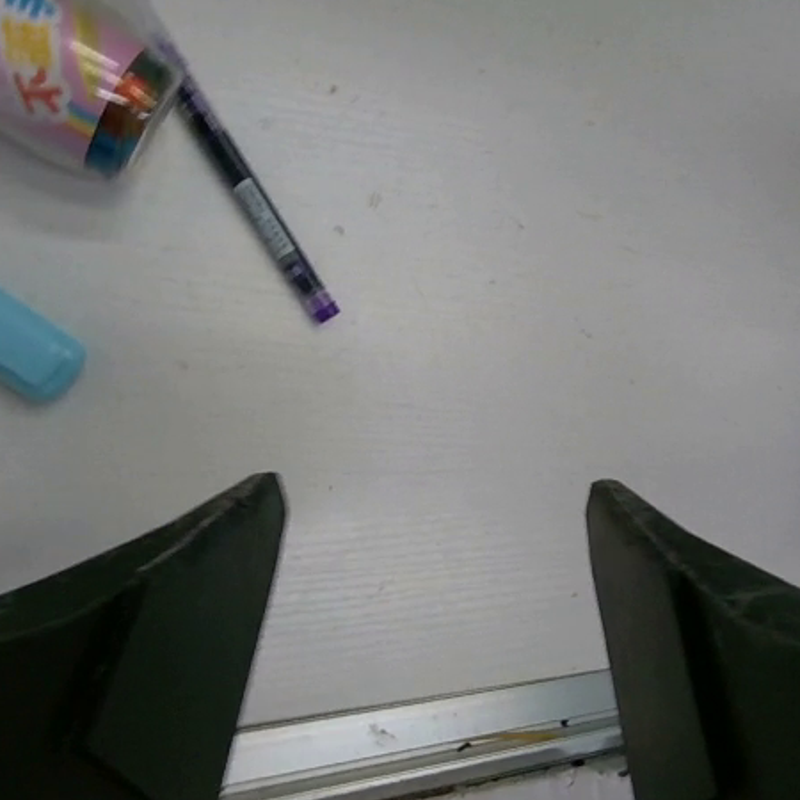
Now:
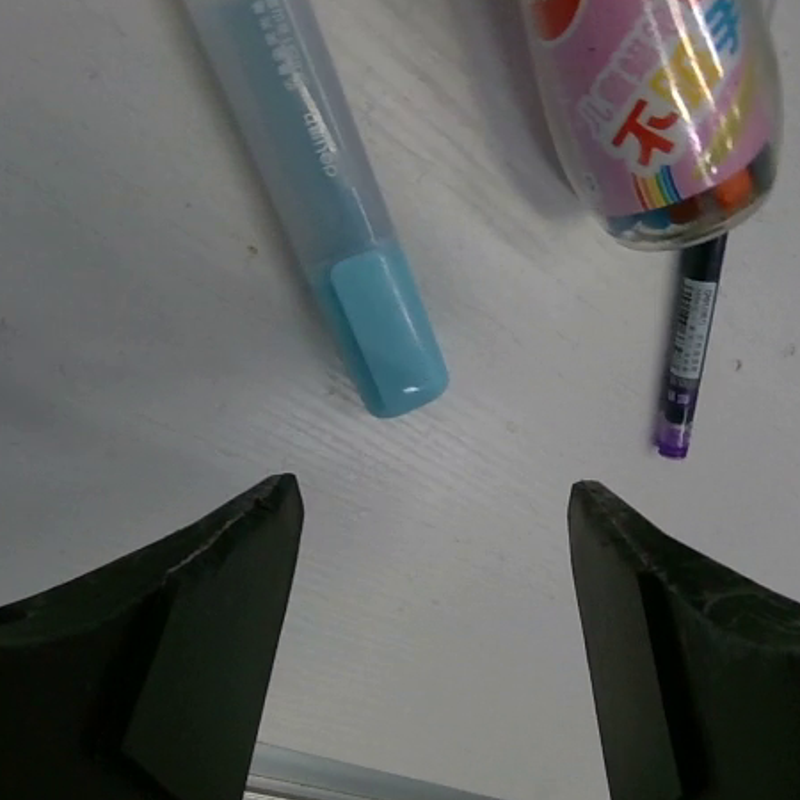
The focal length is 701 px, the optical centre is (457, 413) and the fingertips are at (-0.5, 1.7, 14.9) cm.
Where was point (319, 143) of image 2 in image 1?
out of view
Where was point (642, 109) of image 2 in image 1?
[20, 78]
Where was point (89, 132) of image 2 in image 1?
out of view
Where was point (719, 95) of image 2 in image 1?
[59, 41]
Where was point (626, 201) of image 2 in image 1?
[77, 143]
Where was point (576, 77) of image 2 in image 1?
out of view
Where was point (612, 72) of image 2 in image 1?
out of view
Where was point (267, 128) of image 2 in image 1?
out of view
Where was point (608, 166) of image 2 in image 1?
[44, 129]
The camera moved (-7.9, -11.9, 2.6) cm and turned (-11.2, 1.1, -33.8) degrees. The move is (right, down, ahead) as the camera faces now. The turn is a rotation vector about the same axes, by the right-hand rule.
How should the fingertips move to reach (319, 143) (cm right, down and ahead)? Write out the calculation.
Same point in image 1: out of view, so can't triangulate
Estimated depth ≈ 15.2 cm
Right of the camera = (x − centre x) × depth / focal length = (319 − 457) × 15.2 / 701 = -3.0 cm
Down from the camera = (y − centre y) × depth / focal length = (143 − 413) × 15.2 / 701 = -5.9 cm
From the fingertips = (right, down, depth) − fingertips = (-3.0, -5.9, 15.2) − (-0.5, 1.7, 14.9) = (-2.5, -7.6, 0.3) cm
Is that point where the fingertips would close? no
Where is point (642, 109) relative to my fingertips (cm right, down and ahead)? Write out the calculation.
Same point in image 1: (20, 78)
Lens distortion: small
Corrected for the turn = (20, 78) rotated by (11.2, -1.1, 33.8) degrees = (279, -346)
Parallax in y = -346 − 109 = -455 px
Pixels from centre = -346 − 413 = -759 px
Depth = (focal length × move down − pixels from centre × move ahead) / parallax = (701 × (-11.9) − (-759) × 2.6) / (-455) = (-8341.9 − (-1973.4)) / (-455) = -6368.5 / (-455) = 14.0 cm
Right of the camera = (x − centre x) × depth / focal length = (642 − 457) × 14.0 / 701 = 3.7 cm
Down from the camera = (y − centre y) × depth / focal length = (109 − 413) × 14.0 / 701 = -6.1 cm
From the fingertips = (right, down, depth) − fingertips = (3.7, -6.1, 14.0) − (-0.5, 1.7, 14.9) = (4.2, -7.8, -0.9) cm
Is that point where the fingertips would close? no
